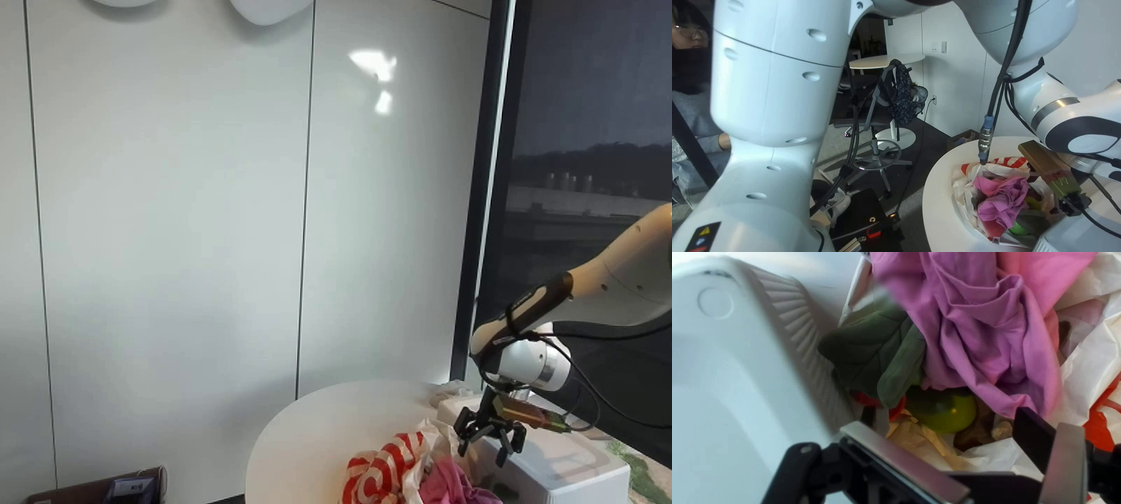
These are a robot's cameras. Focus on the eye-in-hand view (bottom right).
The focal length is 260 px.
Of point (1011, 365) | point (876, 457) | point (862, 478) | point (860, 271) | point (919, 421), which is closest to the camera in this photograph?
point (876, 457)

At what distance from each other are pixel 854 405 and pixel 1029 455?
0.488 feet

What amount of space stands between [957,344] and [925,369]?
0.037 meters

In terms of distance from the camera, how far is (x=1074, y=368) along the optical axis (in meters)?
0.216

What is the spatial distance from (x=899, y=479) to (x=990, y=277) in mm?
137

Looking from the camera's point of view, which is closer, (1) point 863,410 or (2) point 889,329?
(1) point 863,410

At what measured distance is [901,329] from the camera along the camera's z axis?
19.7 centimetres

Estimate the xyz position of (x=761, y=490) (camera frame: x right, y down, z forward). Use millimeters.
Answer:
(-77, 64, 146)

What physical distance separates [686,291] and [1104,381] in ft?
0.879

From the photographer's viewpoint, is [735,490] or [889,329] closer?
[735,490]

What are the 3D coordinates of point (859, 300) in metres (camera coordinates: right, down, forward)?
(-0.037, -0.076, 0.249)

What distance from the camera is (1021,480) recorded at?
91 mm

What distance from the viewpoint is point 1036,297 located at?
0.605 ft

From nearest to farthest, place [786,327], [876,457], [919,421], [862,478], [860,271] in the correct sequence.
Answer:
[876,457]
[862,478]
[786,327]
[860,271]
[919,421]

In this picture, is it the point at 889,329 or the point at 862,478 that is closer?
the point at 862,478

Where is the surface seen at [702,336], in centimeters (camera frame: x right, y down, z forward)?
(-8.6, -1.9, 11.4)

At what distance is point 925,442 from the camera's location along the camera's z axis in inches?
11.02

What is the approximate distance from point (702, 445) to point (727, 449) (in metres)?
0.011

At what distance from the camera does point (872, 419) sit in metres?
0.133

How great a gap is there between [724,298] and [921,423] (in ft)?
0.729

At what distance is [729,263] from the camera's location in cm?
11.1

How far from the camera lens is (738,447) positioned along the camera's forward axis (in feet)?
0.445

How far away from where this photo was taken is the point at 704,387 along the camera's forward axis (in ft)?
0.401
